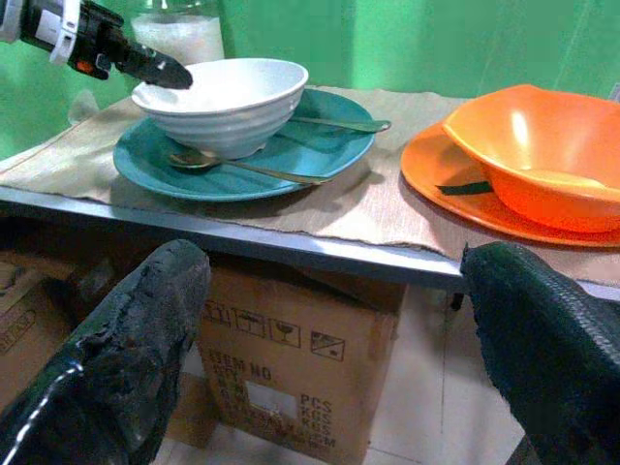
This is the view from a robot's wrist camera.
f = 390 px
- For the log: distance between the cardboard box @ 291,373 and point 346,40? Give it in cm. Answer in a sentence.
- The distance of the cardboard box @ 291,373 from point 346,40 is about 48.9 cm.
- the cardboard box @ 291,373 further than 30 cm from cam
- Yes.
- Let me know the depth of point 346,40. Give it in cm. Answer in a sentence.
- From the lens, point 346,40 is about 52.1 cm away.
